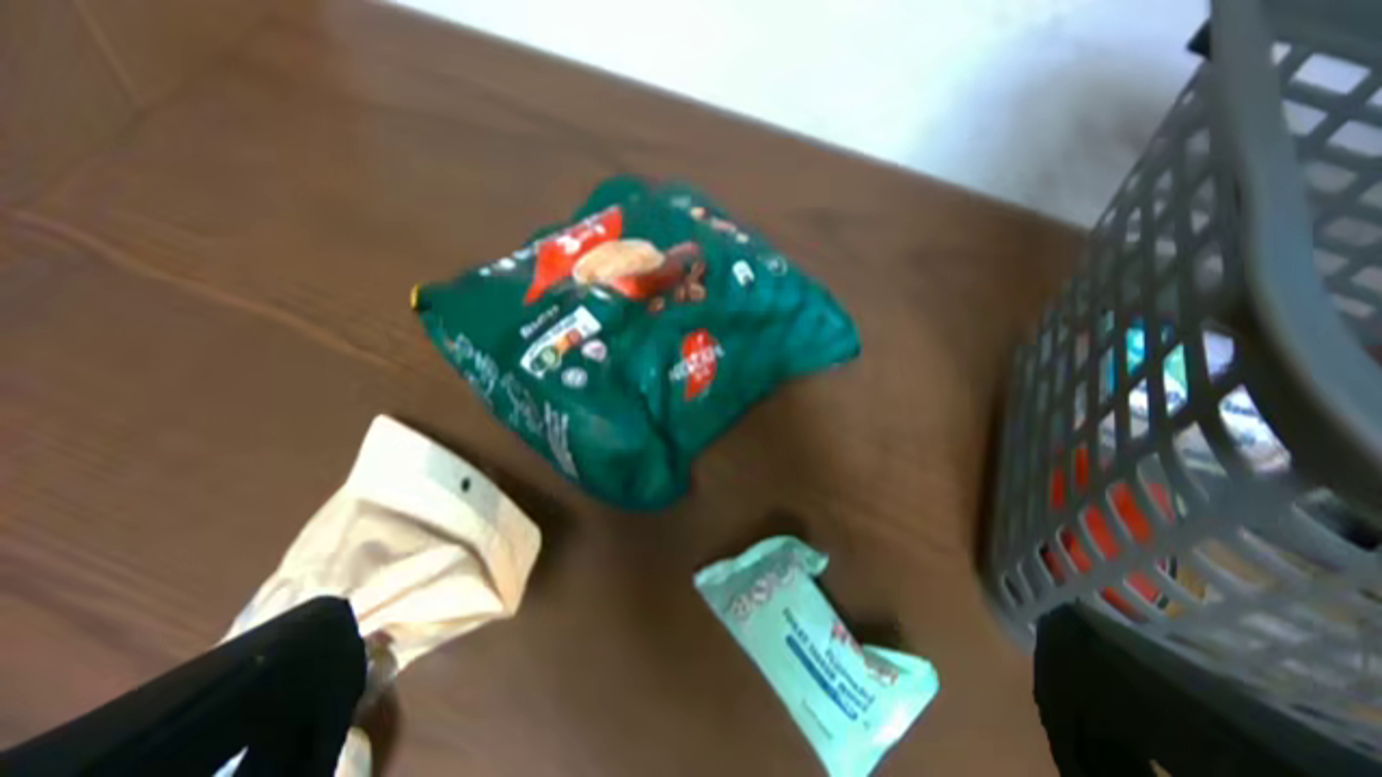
Is the green Nescafe bag @ (640, 322) wider than a width of 80 mm? Return JSON.
=> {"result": true}
Given that the light blue wipes packet won't move, must the green Nescafe bag @ (640, 322) go left or right to reach it? Return JSON.
=> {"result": "right"}
quick one: in the image, would the light blue wipes packet go down or up to get to the green Nescafe bag @ (640, 322)? Return JSON.
=> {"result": "up"}
